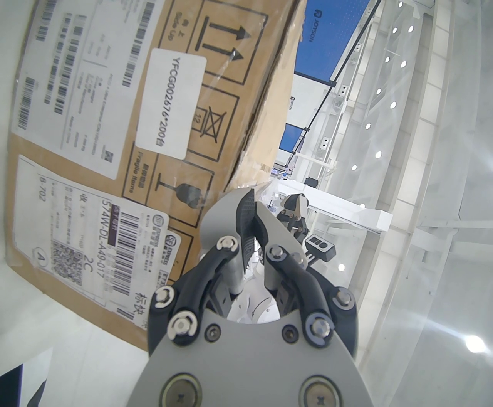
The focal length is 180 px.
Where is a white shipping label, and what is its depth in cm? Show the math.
Location: (175, 75)
Edge pixels: (158, 152), (180, 52)
Size in pixels = √((180 - 158)² + (152 - 52)²) = 102 px
Actual size ≈ 5.0 cm
Distance = focal length · actual size / size in pixels = 180 · 5.0 / 102 = 8.8 cm
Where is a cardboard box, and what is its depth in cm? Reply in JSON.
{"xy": [247, 41], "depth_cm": 8.2}
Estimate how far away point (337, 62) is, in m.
2.215
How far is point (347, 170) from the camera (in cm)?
600.5
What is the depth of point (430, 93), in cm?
423.6
